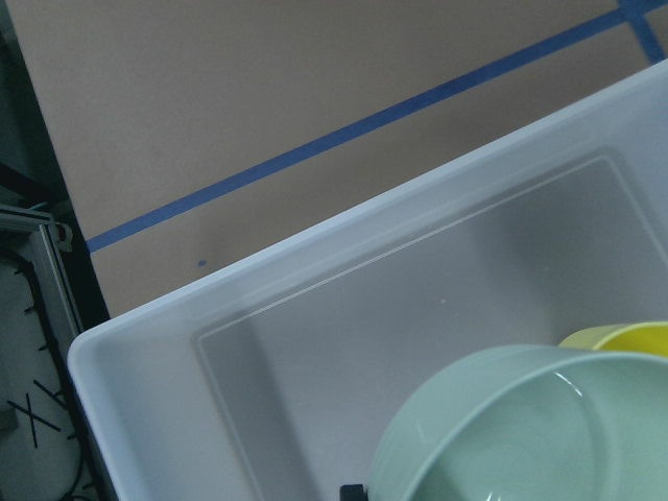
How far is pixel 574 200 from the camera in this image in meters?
0.29

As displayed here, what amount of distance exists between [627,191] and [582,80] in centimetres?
7.4

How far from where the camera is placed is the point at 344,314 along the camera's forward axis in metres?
0.32

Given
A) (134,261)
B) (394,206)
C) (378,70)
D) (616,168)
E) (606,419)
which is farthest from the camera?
(134,261)

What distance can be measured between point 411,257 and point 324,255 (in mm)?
56

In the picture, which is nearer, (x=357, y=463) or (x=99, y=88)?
(x=357, y=463)

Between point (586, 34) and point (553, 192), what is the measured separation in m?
0.10

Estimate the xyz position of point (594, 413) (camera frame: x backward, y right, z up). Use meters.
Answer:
(-0.191, 0.102, -0.063)

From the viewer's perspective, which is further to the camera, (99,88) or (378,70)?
(99,88)

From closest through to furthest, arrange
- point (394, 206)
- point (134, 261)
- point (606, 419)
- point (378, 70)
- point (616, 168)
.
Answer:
point (606, 419) → point (394, 206) → point (616, 168) → point (378, 70) → point (134, 261)

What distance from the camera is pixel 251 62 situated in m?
0.34

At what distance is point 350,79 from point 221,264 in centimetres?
15.2

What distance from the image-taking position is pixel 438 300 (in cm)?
30.5

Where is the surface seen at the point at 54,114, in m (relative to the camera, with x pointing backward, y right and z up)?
(-0.366, -0.211, 0.105)

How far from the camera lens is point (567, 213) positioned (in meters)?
0.29

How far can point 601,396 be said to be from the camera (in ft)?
0.61

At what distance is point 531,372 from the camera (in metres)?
0.15

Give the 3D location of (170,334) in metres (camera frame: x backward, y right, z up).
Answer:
(-0.322, -0.109, -0.054)

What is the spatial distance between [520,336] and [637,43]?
19.3 centimetres

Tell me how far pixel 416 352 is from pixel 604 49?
221 millimetres

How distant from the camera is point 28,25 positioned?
375 mm

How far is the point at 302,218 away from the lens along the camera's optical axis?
0.33 m

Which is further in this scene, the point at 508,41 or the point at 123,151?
the point at 123,151
